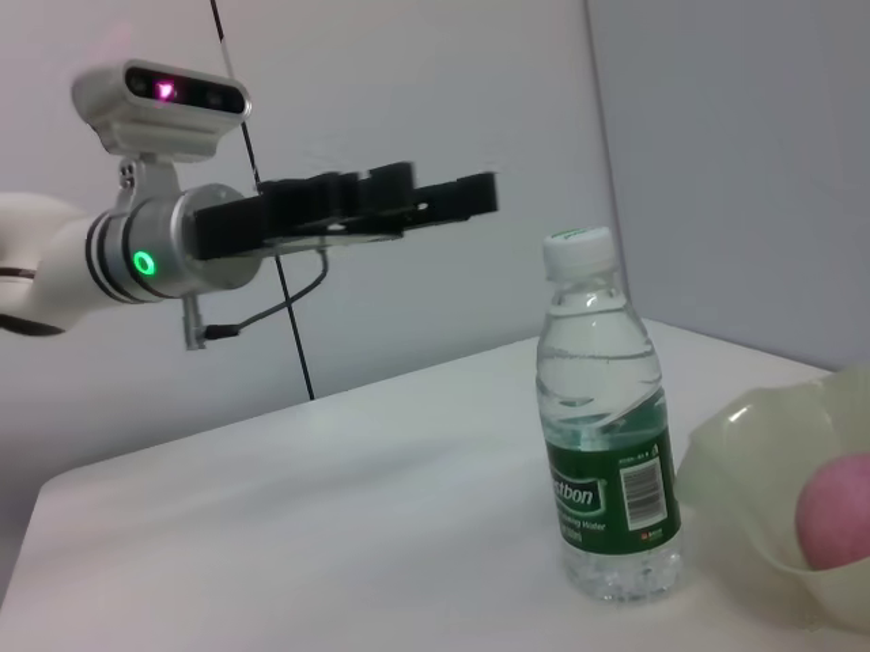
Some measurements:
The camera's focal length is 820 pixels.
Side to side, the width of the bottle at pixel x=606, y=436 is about 5.9 centimeters.
